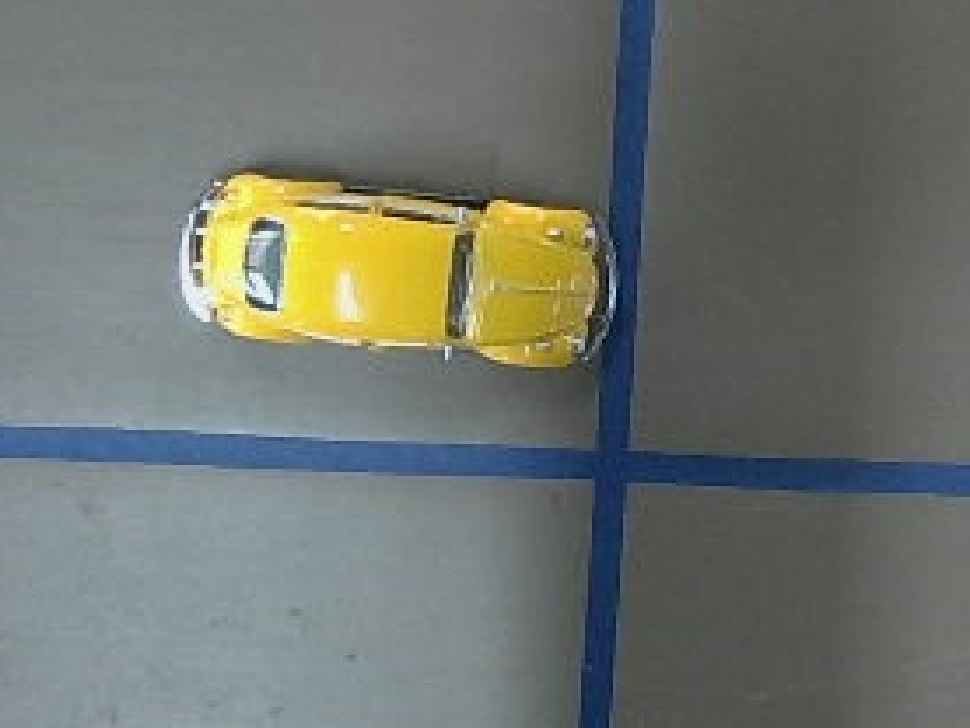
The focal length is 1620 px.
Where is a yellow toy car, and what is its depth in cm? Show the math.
Pixel: (285, 260)
Endpoints: (179, 247), (614, 295)
Span in the image = √((614 - 179)² + (295 - 247)²) = 438 px
Actual span ≈ 12.9 cm
Distance from the camera = focal length × actual span / span in the image = 1620 × 12.9 / 438 = 47.7 cm
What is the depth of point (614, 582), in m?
0.515
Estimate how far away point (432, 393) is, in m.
0.503
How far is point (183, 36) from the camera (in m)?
0.478
